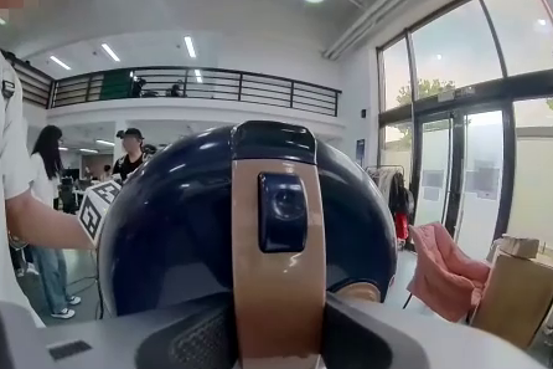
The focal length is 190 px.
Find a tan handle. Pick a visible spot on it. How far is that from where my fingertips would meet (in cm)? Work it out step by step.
Where the fingertips would meet: at (271, 292), depth ≈ 10.7 cm
Tan handle: at (277, 265), depth ≈ 7.7 cm
Ahead = object depth - fingertip depth = 7.7 - 10.7 = -3.0 cm
Right of the fingertips ≈ 0.4 cm
Down from the fingertips ≈ -2.7 cm
Straight-line distance = sqrt(ahead^2 + right^2 + down^2) = sqrt((-3.0)^2 + 0.4^2 + (-2.7)^2) = 4.1 cm
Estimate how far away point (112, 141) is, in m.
3.742
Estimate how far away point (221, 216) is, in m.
0.082
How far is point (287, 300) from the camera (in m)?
0.076
